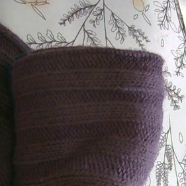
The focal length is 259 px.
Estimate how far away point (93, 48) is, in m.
0.078
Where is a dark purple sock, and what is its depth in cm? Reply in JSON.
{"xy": [89, 132], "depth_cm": 7.7}
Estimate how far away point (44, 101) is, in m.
0.082
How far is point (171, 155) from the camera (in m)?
0.152
